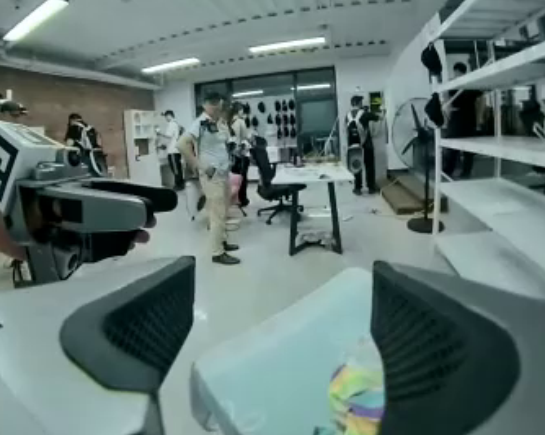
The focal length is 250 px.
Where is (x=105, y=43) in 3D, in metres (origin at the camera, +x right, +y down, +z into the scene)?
(-2.822, -2.635, 2.891)

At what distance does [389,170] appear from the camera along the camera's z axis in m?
4.53

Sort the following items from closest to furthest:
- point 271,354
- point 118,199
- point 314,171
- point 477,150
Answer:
point 118,199 < point 271,354 < point 477,150 < point 314,171

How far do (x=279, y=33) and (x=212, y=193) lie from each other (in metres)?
2.94

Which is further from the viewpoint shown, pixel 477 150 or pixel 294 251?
pixel 294 251

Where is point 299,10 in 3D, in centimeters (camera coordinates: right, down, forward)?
(37.5, -284.1, 261.3)

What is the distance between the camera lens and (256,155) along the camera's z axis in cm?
303.8

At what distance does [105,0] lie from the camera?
5.887 feet

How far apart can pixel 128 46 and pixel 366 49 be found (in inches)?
183.16

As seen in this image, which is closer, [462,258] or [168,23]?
[462,258]

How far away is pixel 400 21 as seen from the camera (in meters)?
2.83

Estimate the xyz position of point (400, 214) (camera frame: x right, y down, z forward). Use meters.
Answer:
(1.644, 0.020, 3.023)

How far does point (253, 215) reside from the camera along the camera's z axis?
3.54 m

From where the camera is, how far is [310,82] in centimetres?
448.5

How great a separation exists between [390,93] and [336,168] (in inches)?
124.37

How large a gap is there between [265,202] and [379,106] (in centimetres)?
293.3

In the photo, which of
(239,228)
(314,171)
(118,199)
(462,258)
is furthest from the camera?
(239,228)

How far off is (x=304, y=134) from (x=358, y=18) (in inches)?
98.81

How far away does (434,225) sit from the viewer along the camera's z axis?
1.98 meters

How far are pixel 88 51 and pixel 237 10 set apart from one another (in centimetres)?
283.8

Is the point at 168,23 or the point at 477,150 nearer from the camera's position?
the point at 477,150

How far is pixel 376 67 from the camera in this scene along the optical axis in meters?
4.14

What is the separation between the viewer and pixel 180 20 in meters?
2.61
